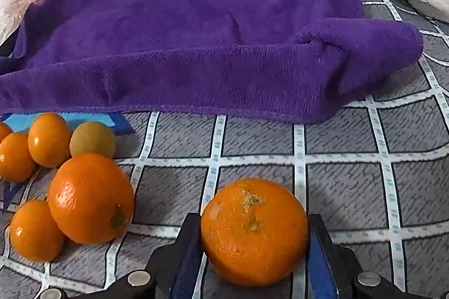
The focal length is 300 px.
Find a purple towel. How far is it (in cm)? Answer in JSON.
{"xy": [265, 30], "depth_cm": 21.3}
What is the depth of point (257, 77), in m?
0.15
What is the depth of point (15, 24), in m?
0.30
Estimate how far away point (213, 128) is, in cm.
16.4
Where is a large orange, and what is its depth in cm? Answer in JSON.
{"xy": [254, 224], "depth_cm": 9.7}
